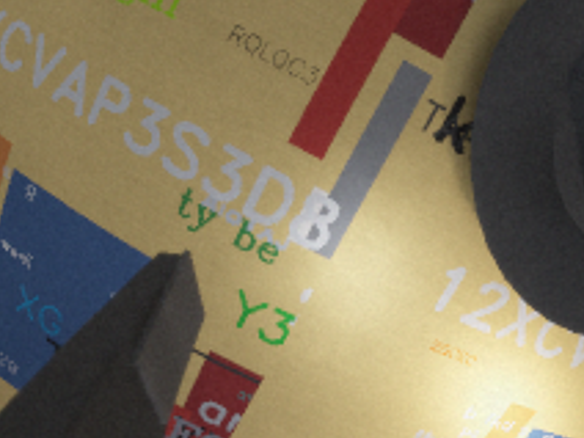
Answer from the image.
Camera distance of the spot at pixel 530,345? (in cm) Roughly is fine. It's about 20 cm away.
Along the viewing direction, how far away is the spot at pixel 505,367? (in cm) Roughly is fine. The camera is 20 cm from the spot at pixel 505,367.
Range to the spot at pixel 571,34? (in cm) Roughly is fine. Depth: 15 cm.
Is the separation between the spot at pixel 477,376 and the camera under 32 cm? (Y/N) Y
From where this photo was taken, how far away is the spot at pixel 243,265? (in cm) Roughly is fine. Somewhere near 20 cm.
